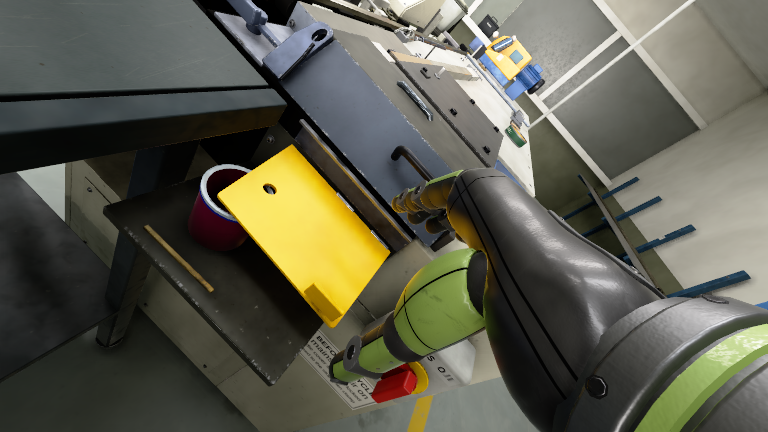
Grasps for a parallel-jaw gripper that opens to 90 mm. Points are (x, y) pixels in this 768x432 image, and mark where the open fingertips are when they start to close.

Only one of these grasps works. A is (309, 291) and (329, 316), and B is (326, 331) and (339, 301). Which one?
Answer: B

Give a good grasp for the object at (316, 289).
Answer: [[305, 324], [331, 285]]

